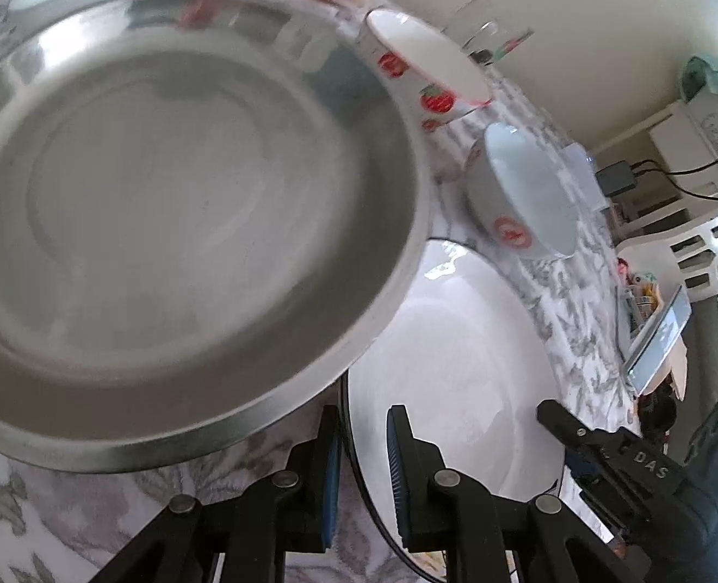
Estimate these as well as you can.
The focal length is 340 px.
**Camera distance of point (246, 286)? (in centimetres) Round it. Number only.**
12

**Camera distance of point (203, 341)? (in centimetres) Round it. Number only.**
10

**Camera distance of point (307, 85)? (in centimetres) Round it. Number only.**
16

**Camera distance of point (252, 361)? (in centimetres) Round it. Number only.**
10

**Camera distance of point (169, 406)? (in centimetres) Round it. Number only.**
7

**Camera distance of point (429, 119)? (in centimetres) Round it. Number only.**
22

